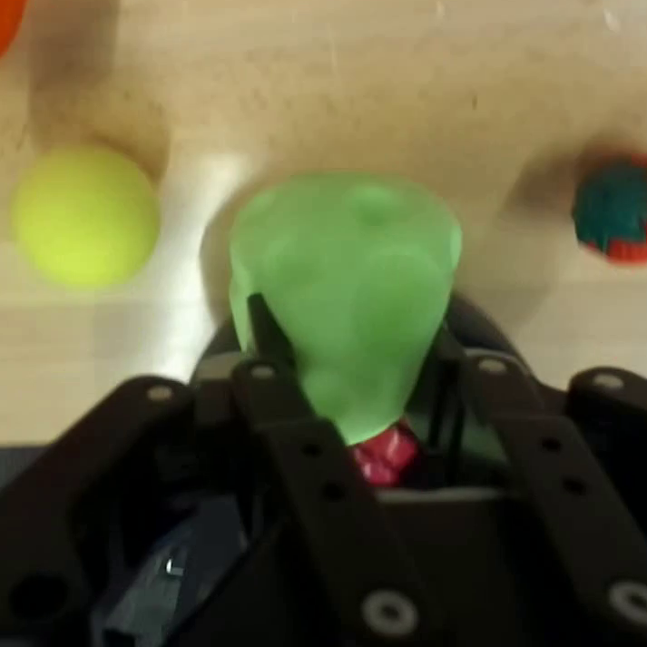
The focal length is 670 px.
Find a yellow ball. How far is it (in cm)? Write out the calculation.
Location: (83, 200)
Opposite edges: (13, 217), (158, 217)
Apparent size = 158 − 13 = 145 px
True size ≈ 5.5 cm
Depth = focal length × true size ÷ apparent size = 670 × 5.5 ÷ 145 = 25.4 cm
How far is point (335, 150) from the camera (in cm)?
28.0
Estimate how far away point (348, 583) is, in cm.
7.2
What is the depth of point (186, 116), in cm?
27.3
